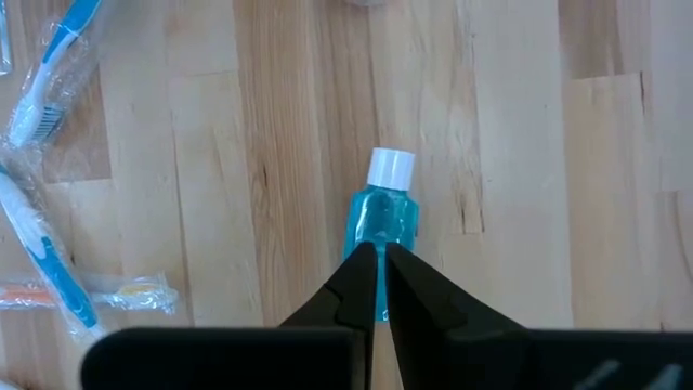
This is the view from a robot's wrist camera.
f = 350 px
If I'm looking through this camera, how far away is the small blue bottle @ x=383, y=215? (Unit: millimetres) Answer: 179 mm.
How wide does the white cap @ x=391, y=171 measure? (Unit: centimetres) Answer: 2.1 cm.
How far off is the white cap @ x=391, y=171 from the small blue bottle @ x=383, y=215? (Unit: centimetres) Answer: 2.2 cm.
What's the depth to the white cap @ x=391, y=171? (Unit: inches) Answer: 6.9 in.
